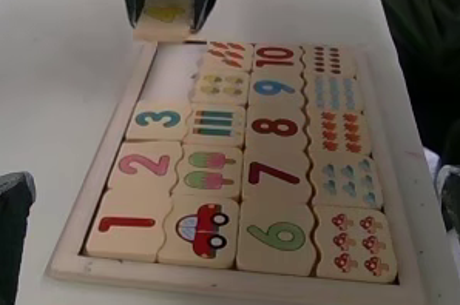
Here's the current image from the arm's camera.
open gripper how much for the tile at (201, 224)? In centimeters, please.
approximately 2.7 cm
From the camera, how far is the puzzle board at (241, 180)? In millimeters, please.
approximately 254 mm
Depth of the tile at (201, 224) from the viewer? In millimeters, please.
approximately 232 mm
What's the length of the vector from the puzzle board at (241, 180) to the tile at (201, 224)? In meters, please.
approximately 0.032 m
